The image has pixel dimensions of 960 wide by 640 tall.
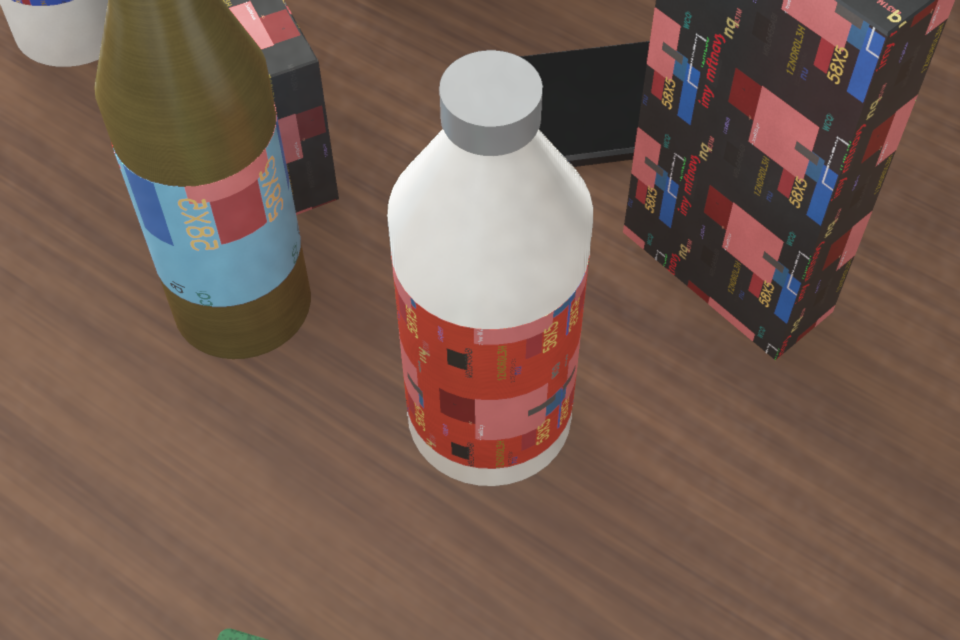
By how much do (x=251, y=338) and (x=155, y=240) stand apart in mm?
67

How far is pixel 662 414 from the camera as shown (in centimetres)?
54.7

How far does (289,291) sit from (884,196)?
0.902 ft

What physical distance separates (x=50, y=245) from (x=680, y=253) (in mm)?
280

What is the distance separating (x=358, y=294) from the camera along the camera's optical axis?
0.580 meters

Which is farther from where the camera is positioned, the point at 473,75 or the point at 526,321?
the point at 526,321

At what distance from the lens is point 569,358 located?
1.571 ft

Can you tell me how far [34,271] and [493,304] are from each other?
262mm

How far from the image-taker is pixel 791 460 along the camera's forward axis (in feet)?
1.755

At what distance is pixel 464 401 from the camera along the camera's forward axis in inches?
18.71

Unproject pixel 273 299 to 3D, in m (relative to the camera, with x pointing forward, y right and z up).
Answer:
(0.539, -0.084, 0.008)

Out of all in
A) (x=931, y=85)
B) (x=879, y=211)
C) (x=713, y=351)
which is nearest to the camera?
(x=713, y=351)

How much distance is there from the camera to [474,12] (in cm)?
67.6

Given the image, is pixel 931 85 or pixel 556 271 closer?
pixel 556 271

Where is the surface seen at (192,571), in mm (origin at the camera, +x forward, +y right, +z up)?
(510, -110, -96)

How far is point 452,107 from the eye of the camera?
383 mm

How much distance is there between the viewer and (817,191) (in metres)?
0.473
